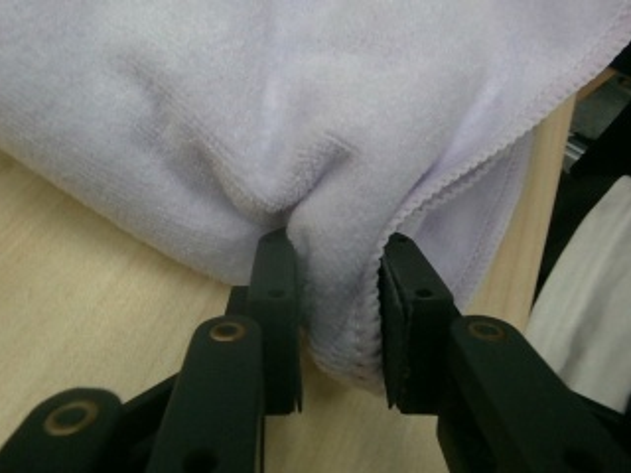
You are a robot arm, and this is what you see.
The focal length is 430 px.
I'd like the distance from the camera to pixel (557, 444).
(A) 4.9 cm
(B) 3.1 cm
(A) 4.9 cm
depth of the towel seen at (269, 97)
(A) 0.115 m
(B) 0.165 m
(A) 0.115 m
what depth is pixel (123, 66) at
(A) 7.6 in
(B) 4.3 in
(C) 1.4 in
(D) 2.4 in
(B) 4.3 in
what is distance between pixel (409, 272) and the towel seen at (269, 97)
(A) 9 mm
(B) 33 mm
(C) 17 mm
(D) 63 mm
(D) 63 mm
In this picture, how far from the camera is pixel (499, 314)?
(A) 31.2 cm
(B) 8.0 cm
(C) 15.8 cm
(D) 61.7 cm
(C) 15.8 cm
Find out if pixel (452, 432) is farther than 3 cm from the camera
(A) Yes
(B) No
(A) Yes
